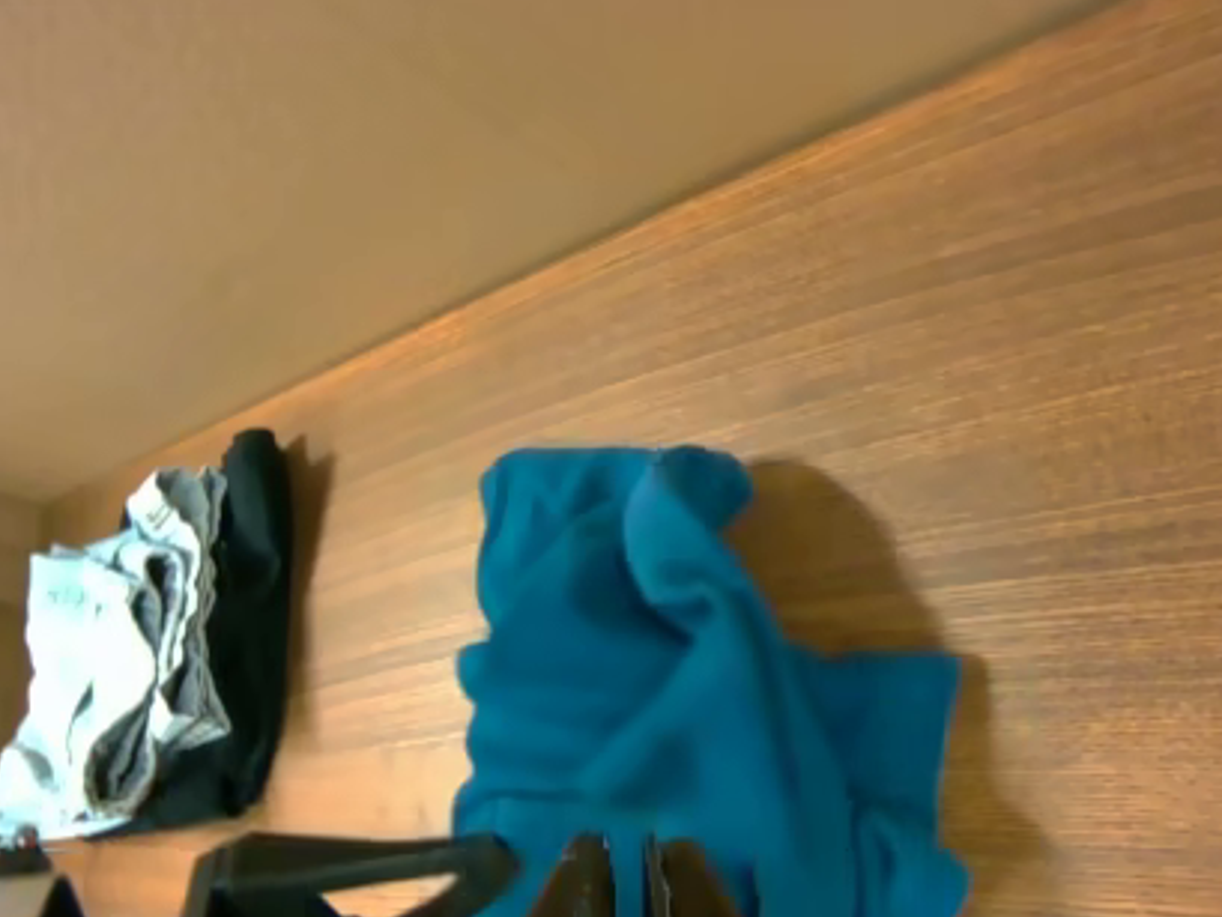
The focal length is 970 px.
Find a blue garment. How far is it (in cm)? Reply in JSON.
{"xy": [667, 730], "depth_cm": 36.0}
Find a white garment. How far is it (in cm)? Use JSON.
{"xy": [123, 700], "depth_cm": 62.6}
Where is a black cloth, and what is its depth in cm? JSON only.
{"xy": [210, 784], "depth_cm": 61.6}
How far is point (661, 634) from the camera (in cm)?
40.0
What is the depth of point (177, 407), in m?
0.789
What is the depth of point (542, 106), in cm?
45.9
